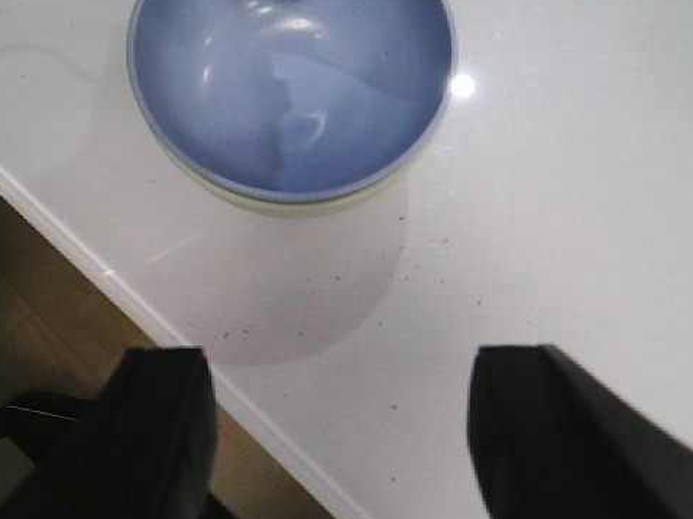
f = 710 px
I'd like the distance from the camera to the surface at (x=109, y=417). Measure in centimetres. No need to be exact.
9
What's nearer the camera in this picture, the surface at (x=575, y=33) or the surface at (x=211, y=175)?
surface at (x=211, y=175)
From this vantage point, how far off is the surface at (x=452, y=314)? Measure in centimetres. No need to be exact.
33
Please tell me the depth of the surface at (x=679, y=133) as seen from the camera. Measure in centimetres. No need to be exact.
37
